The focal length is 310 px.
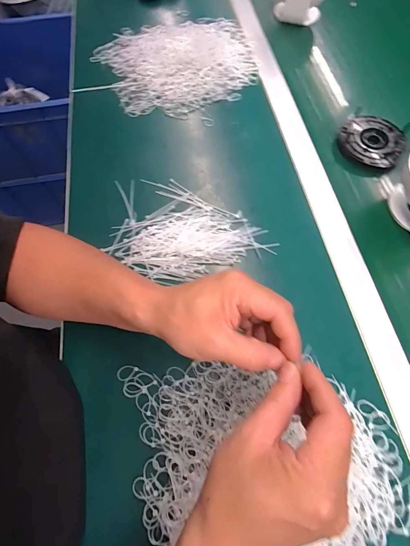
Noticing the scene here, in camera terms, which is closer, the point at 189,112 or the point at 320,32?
the point at 189,112

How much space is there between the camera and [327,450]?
19.3 centimetres

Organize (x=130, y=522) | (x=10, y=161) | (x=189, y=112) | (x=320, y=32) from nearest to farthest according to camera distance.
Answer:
(x=130, y=522) < (x=189, y=112) < (x=320, y=32) < (x=10, y=161)

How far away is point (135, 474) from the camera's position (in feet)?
1.060

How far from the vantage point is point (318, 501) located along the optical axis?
0.604 ft

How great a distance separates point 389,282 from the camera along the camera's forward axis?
0.466 m

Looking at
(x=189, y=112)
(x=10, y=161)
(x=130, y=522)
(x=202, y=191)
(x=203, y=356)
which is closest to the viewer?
(x=203, y=356)

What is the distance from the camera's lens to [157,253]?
40.1 centimetres

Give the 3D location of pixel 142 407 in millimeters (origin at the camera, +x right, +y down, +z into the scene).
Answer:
(-66, 138, 344)

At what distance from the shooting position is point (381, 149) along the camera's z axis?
450mm

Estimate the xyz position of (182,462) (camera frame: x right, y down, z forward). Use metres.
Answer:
(-0.022, 0.177, 0.319)

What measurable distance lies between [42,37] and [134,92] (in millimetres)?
689

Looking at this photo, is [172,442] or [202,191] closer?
[172,442]

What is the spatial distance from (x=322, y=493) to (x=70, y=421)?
25.6 centimetres

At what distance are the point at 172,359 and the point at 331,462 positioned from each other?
20.0 cm

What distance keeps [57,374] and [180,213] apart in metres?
0.243

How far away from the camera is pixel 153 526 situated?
0.309 metres

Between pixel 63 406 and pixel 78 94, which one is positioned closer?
pixel 63 406

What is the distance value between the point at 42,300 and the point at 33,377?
2.90 inches

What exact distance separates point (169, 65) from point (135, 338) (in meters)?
0.471

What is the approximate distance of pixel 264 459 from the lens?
210mm

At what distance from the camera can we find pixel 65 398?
0.342 meters

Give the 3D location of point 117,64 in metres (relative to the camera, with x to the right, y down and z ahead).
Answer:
(-0.163, -0.390, 0.525)
